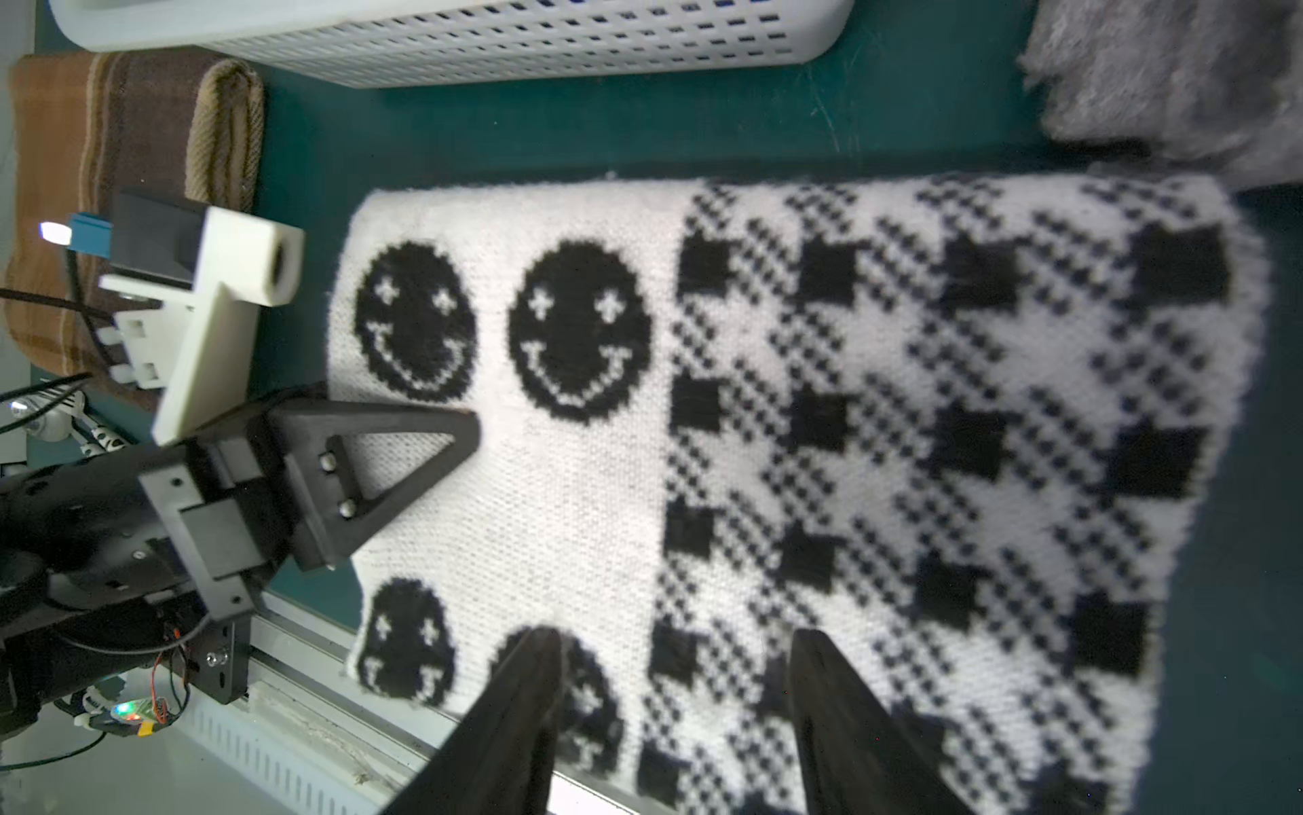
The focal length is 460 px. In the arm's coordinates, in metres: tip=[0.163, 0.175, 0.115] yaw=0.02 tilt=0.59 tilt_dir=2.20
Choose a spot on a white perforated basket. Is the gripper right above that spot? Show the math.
White perforated basket: pixel (364, 43)
Where the gripper would land: (743, 557)
Offset right in the picture ≈ -0.154 m
Offset up in the picture ≈ 0.194 m
Picture right, in the arm's axes = (cos(yaw), sin(yaw)) = (cos(0.02), sin(0.02)) = (1.000, 0.020)
Picture up, in the arm's axes = (-sin(yaw), cos(yaw)) = (-0.020, 1.000)
Move = offset right × picture right + offset up × picture up = -0.154 × (1.000, 0.020) + 0.194 × (-0.020, 1.000) = (-0.158, 0.191) m
New position = tip + move = (0.163, 0.175) + (-0.158, 0.191) = (0.005, 0.366) m
Distance to move = √((-0.158)² + 0.191²) = 0.248 m
Lined up (within 0.02 m)? 0.248 ≥ 0.02, so no
